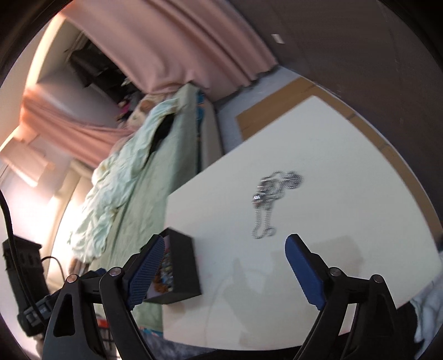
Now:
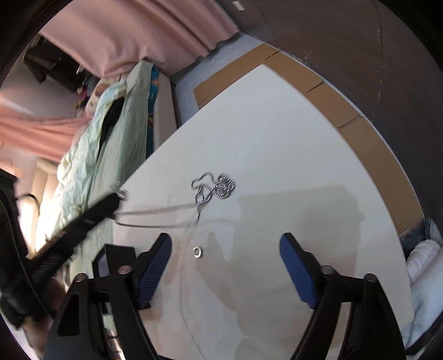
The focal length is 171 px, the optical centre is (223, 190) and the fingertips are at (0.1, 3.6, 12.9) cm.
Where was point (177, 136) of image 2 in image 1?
[242, 147]
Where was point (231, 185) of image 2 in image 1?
[300, 179]
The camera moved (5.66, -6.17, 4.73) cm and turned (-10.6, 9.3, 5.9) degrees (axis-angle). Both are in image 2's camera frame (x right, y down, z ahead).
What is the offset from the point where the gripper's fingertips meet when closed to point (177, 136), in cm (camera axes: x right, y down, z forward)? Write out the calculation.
Match in image 1: (242, 147)
Lens distortion: too large to triangulate
Depth by eye ≈ 26.9 cm
Right of the camera ≈ -7.7 cm
Down from the camera ≈ -9.1 cm
From the fingertips = (right, down, depth) - fingertips = (-7.7, -9.1, 26.9) - (0.1, 3.6, 12.9) = (-7.8, -12.7, 14.0) cm
If I closed now, would that point be between the fingertips? no
